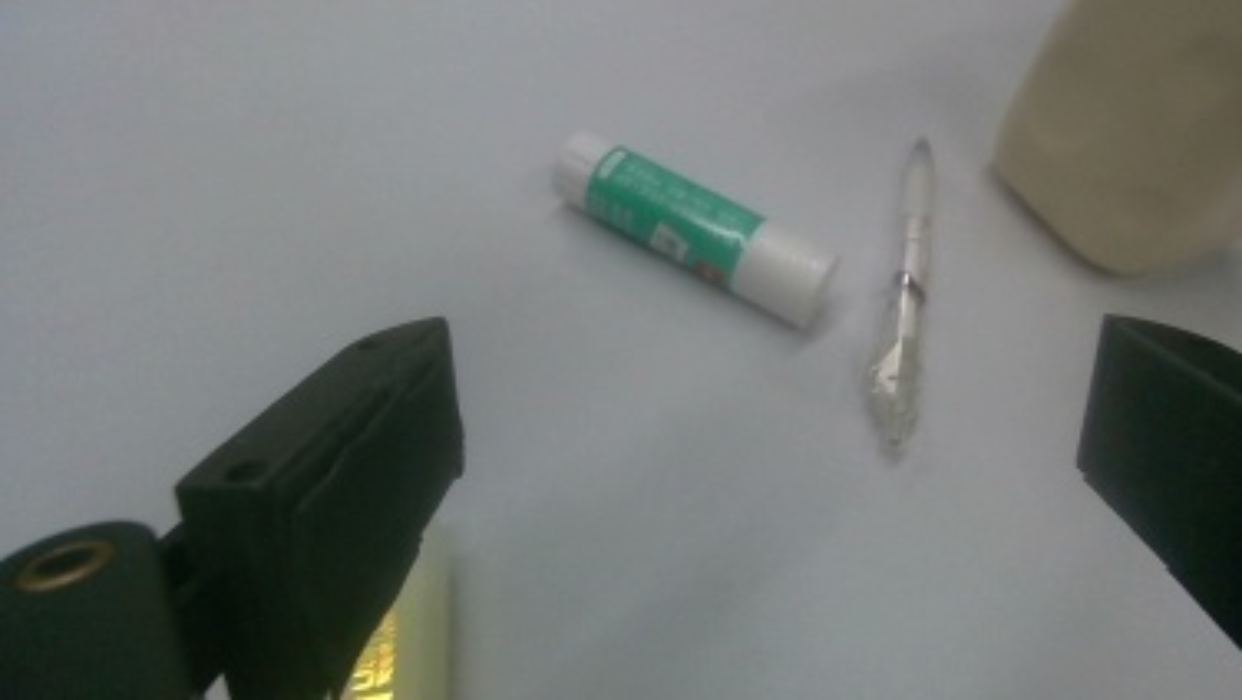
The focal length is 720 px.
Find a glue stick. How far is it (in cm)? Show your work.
Location: (695, 226)
Endpoints: (563, 156), (827, 299)
Size in pixels = sqrt((827 - 563)^2 + (299 - 156)^2) = 300 px
Actual size: about 9.7 cm
Distance = focal length * actual size / size in pixels = 720 * 9.7 / 300 = 23.3 cm
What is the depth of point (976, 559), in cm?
18.5
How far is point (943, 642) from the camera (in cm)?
17.0
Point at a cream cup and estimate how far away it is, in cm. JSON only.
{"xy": [1190, 70], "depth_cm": 20.4}
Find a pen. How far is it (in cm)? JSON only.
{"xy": [900, 295], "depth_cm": 23.2}
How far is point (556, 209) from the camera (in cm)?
24.8
